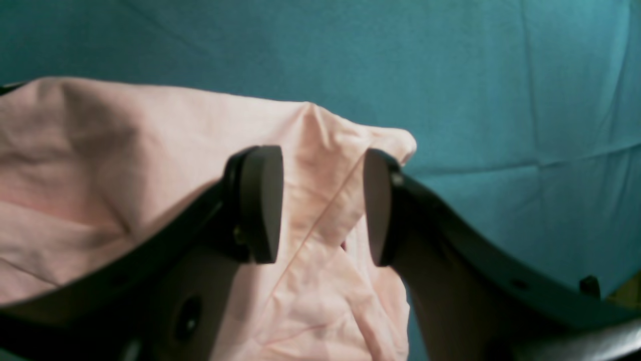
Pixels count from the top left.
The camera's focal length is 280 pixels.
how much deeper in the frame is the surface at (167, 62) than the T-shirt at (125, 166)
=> 4.3 centimeters.
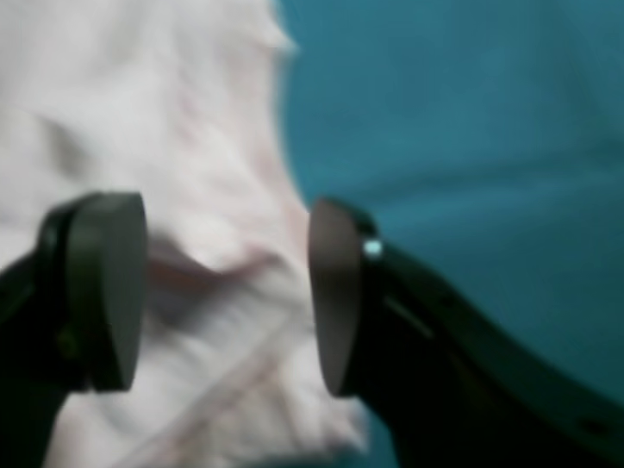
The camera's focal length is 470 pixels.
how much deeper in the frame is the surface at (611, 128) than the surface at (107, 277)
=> 13.3 centimeters.
